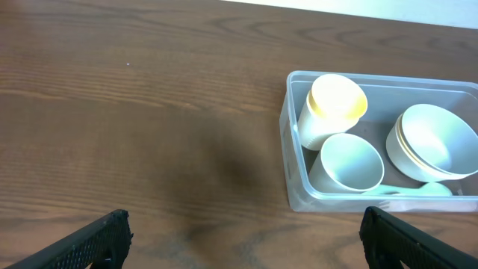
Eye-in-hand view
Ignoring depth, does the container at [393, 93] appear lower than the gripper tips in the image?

No.

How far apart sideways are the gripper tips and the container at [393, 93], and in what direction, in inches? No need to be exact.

The lateral shift required before the jaws line up with the container at [393, 93] is 9 inches right.

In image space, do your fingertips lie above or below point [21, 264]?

In the image, the fingertips are above point [21, 264].

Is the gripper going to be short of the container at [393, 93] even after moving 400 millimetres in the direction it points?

No.

